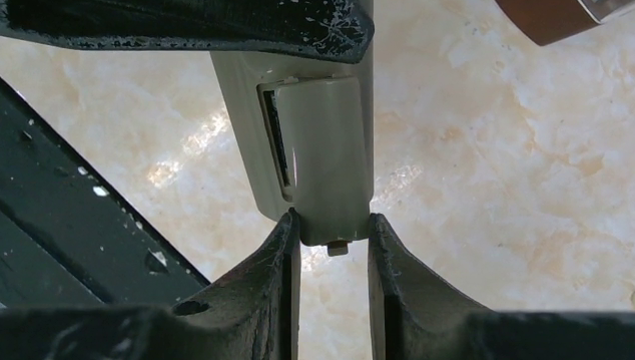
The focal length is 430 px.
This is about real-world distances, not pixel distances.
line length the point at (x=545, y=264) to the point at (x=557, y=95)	13 centimetres.
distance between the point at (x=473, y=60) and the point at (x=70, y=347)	30 centimetres.
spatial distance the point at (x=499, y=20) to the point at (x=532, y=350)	30 centimetres.
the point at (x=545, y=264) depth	33 centimetres.
